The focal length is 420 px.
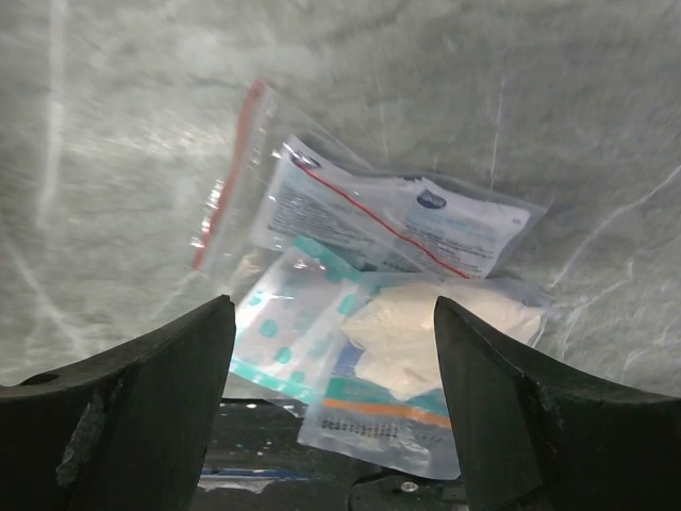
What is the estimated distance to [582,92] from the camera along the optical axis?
14.9 centimetres

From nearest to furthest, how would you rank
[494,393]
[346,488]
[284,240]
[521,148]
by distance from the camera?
[494,393] → [521,148] → [284,240] → [346,488]

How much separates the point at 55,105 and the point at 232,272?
0.091 m

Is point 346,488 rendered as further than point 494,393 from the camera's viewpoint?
Yes

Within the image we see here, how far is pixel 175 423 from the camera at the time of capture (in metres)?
0.098

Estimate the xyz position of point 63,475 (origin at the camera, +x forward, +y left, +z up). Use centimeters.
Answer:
(6.3, 4.4, -3.4)

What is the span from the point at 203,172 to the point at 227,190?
1.1 cm

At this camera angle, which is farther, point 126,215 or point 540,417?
point 126,215

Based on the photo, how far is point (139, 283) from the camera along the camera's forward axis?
0.192m

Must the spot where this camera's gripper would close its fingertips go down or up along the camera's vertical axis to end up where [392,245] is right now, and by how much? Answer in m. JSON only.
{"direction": "up", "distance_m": 0.022}

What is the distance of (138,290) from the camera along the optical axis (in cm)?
19.4

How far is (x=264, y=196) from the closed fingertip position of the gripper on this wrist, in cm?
5.5

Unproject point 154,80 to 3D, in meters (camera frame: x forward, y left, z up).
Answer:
(0.148, 0.069, 0.062)

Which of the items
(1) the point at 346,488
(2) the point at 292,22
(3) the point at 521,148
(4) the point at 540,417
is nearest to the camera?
(4) the point at 540,417

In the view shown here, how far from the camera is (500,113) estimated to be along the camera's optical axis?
0.503ft

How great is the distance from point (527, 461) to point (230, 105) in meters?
0.142

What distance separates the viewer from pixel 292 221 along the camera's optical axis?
0.577 ft

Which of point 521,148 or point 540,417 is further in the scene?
point 521,148

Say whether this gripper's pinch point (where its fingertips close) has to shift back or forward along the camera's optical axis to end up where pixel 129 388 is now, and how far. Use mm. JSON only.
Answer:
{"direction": "back", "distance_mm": 71}

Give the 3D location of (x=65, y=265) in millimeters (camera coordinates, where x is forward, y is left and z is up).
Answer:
(187, 128, -6)

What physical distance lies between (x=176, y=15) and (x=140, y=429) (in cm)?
12.8

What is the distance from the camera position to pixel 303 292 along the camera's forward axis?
0.625 ft

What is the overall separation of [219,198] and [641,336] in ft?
0.696

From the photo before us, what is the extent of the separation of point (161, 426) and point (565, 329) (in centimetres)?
18.7

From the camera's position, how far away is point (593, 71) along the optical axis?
0.146m

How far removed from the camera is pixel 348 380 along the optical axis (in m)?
0.217

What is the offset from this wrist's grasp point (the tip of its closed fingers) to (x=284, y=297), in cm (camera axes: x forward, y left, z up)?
(4.2, 2.4, -0.2)
